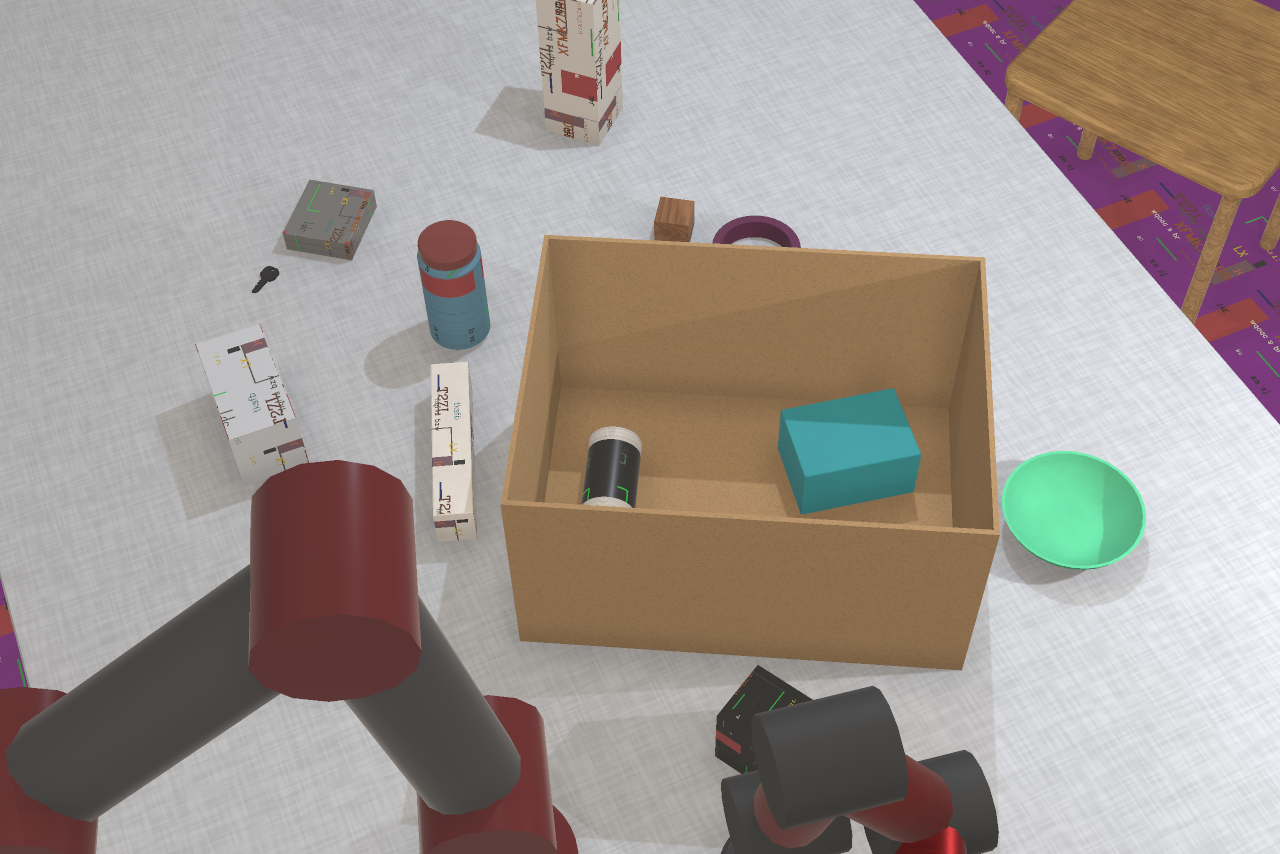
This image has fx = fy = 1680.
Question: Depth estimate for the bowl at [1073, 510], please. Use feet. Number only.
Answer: 5

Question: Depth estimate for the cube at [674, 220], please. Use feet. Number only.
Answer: 6

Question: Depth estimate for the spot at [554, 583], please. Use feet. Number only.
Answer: 5

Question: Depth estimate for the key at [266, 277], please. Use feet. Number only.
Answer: 6

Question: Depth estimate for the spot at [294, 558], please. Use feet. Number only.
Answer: 3

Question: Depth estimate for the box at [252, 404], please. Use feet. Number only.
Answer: 5

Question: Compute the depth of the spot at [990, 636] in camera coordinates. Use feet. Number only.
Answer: 5

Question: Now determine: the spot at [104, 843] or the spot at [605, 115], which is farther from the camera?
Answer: spot at [605, 115]

